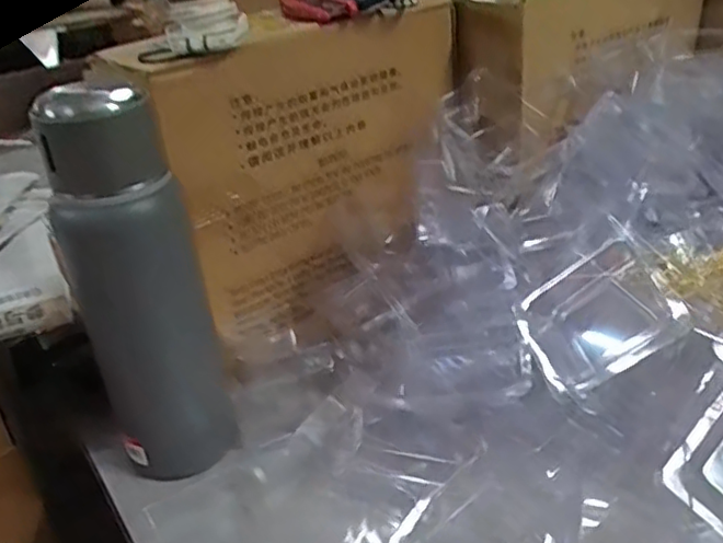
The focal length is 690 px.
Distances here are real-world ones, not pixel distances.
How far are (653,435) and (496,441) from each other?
9.5cm

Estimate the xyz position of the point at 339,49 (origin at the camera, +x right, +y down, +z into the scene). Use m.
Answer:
(-0.018, -0.177, 0.552)

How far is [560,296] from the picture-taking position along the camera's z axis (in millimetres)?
436

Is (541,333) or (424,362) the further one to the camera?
(424,362)

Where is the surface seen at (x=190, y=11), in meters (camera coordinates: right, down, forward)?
(-0.113, -0.171, 0.453)

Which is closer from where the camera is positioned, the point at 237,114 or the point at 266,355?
the point at 237,114

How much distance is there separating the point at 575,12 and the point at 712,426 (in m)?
0.355

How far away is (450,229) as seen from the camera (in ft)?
1.701

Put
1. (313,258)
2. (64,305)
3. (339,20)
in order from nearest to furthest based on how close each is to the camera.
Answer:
(64,305), (339,20), (313,258)

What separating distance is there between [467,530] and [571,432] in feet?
0.289

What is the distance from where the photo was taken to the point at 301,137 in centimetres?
54.5

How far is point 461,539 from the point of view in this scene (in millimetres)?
421

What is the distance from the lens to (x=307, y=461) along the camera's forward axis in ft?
1.580

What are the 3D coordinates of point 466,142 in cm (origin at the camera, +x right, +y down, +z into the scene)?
(8.0, -9.9, 53.0)

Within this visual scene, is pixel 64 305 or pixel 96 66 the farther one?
pixel 96 66

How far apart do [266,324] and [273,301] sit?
0.022m

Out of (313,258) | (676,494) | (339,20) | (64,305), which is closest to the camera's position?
(676,494)

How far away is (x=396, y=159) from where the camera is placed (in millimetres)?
600

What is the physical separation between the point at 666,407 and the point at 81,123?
38.5 centimetres

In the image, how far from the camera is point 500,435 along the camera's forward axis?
44.1cm

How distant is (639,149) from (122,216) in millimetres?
367

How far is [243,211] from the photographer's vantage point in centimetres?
53.1

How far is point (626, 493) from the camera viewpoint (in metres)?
0.420
